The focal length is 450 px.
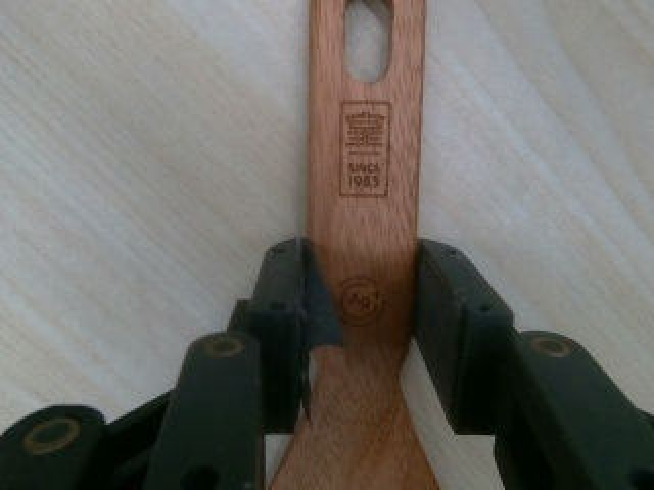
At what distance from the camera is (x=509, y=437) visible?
0.071 metres

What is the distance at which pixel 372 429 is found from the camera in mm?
98

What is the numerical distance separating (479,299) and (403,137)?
0.116ft

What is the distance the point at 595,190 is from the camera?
0.390ft

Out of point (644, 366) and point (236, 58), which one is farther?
point (644, 366)

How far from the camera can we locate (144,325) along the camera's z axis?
0.121 metres

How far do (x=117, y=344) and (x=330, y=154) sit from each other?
8.2 cm

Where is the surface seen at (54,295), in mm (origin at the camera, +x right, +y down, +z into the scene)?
(-74, 14, 119)

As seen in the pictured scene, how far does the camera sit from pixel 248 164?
0.114 metres

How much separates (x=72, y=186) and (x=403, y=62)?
88 mm

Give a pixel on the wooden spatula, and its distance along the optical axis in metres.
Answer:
(366, 256), 0.093 metres

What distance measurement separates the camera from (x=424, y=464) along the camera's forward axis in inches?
3.98

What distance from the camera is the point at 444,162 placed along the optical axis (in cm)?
11.6

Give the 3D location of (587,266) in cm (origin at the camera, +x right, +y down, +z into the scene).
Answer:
(7.1, 0.6, 12.3)

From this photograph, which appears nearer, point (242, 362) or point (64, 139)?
point (242, 362)

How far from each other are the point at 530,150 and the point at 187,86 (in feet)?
0.292

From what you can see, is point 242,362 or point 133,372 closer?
point 242,362

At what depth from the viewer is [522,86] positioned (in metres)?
0.113
